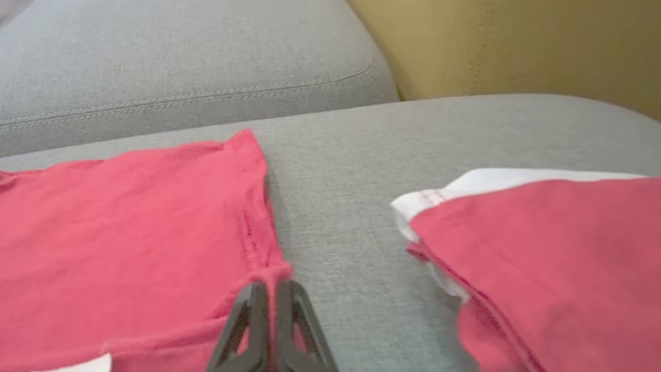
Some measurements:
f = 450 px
### Need the camera-distance difference: the surface at (x=47, y=16) minus the surface at (x=195, y=172).
It's 355 mm farther away.

### I'd like the distance from the camera to the surface at (x=242, y=244).
That's 195 mm.

### What distance is there between the surface at (x=195, y=172) and the surface at (x=394, y=119)?
That's roughly 150 mm.

